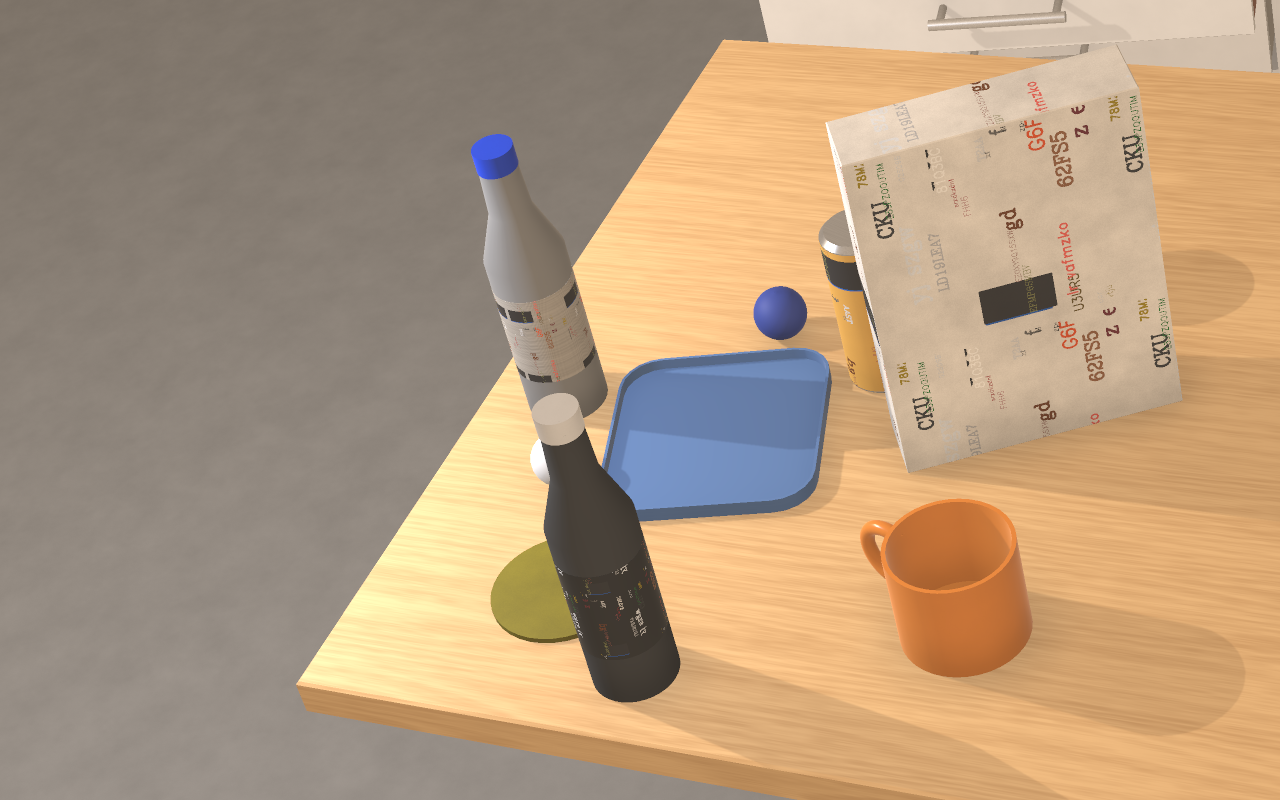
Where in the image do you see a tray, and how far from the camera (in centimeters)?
(720, 433), 216.3 centimeters

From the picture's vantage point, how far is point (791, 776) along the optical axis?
190.5 cm

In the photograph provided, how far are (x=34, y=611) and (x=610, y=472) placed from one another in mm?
1266

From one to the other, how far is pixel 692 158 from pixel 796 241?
158mm

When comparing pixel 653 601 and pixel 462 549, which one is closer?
pixel 653 601

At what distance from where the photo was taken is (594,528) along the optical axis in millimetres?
1888

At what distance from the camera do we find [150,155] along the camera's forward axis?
3890 millimetres

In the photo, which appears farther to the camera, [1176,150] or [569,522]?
[1176,150]

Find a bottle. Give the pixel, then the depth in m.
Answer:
[602, 562], 1.900 m

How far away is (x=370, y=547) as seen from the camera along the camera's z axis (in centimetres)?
319.9

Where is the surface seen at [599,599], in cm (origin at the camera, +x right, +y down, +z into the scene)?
(-2.6, 12.7, 191.9)

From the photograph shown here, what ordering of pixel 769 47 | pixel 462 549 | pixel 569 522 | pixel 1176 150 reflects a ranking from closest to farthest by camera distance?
1. pixel 569 522
2. pixel 462 549
3. pixel 1176 150
4. pixel 769 47

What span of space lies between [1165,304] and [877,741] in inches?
14.53

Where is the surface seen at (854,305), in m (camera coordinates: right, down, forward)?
(0.150, -0.066, 2.109)

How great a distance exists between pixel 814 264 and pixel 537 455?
294mm

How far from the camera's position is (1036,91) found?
1.940 meters

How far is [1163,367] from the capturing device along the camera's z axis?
206.4cm

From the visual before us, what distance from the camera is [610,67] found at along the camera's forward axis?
12.497 feet

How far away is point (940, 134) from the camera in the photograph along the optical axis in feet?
6.322
